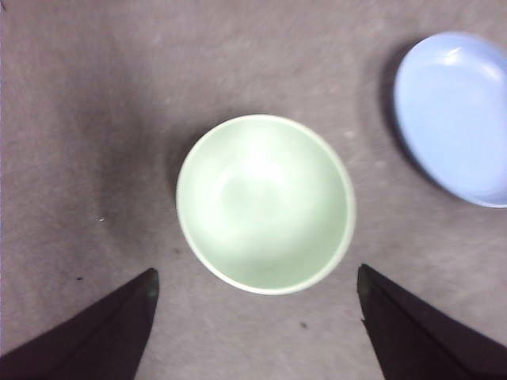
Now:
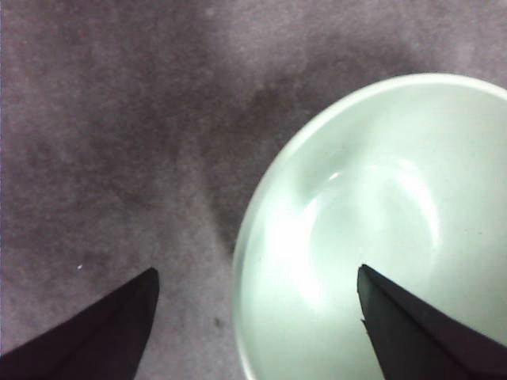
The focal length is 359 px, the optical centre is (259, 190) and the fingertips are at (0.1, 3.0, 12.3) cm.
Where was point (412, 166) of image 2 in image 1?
[269, 162]
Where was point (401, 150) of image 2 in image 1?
[261, 153]
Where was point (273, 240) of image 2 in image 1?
[200, 195]
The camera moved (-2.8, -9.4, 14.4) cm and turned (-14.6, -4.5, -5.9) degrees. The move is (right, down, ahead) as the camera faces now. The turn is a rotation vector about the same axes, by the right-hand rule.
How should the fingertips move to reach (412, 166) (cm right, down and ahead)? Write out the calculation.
Same point in image 1: (269, 162)
Lens distortion: small
With the camera's turn undone = (269, 162) rotated by (14.6, 4.5, 5.9) degrees = (307, 68)
Disparity in x = 307 - 412 = -105 px
Pixels from centre = 307 - 259 = 48 px
Depth = (focal length * move right - pixels from centre * move ahead) / disparity = (359 * (-2.8) - 48 * 14.4) / (-105) = (-1005.2 - 691.2) / (-105) = -1696.4 / (-105) = 16.2 cm
Right of the camera = (x - centre x) * depth / focal length = (412 - 259) * 16.2 / 359 = 6.9 cm
Down from the camera = (y - centre y) * depth / focal length = (166 - 190) * 16.2 / 359 = -1.1 cm
From the fingertips = (right, down, depth) - fingertips = (6.9, -1.1, 16.2) - (0.1, 3.0, 12.3) = (6.8, -4.1, 3.9) cm
If I closed now, would that point be between the fingertips? no
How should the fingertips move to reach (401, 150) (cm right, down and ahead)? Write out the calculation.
Same point in image 1: (261, 153)
Lens distortion: small
With the camera's turn undone = (261, 153) rotated by (14.6, 4.5, 5.9) degrees = (299, 58)
Disparity in x = 299 - 401 = -102 px
Pixels from centre = 299 - 259 = 40 px
Depth = (focal length * move right - pixels from centre * move ahead) / disparity = (359 * (-2.8) - 40 * 14.4) / (-102) = (-1005.2 - 576) / (-102) = -1581.2 / (-102) = 15.5 cm
Right of the camera = (x - centre x) * depth / focal length = (401 - 259) * 15.5 / 359 = 6.1 cm
Down from the camera = (y - centre y) * depth / focal length = (150 - 190) * 15.5 / 359 = -1.7 cm
From the fingertips = (right, down, depth) - fingertips = (6.1, -1.7, 15.5) - (0.1, 3.0, 12.3) = (6.0, -4.7, 3.2) cm
If I closed now, would that point be between the fingertips? no
